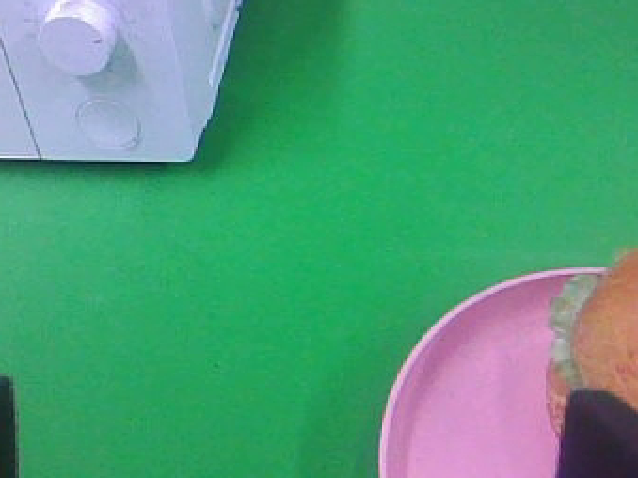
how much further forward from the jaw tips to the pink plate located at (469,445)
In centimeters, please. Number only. 24.5
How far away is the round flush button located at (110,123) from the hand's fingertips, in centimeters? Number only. 42.1
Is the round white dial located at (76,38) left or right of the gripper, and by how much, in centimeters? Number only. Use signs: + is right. -10.1
